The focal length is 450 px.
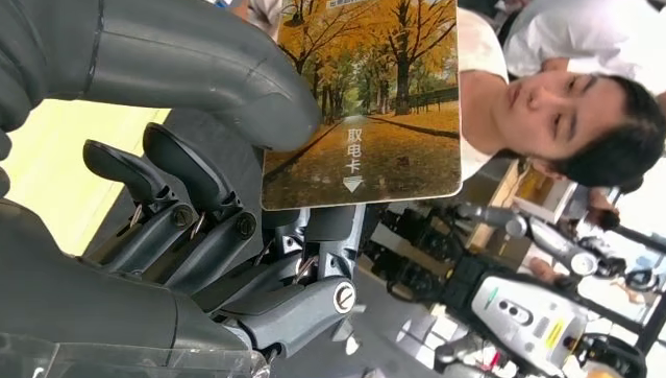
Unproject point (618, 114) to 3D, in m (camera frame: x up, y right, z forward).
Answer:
(0.109, 0.420, 0.674)

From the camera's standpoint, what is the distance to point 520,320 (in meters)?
1.628

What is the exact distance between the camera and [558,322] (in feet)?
5.241

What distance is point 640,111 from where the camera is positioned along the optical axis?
67.1 centimetres

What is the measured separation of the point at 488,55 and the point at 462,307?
1.110m

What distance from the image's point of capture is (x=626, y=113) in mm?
671

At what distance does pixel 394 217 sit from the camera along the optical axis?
2069mm

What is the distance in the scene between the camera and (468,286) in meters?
1.726

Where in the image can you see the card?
(365,76)

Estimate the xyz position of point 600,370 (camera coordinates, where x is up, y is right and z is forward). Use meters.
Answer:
(-0.620, 0.916, 1.548)

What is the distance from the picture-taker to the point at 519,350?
5.328ft

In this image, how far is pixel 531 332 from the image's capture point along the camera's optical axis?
1.616 metres
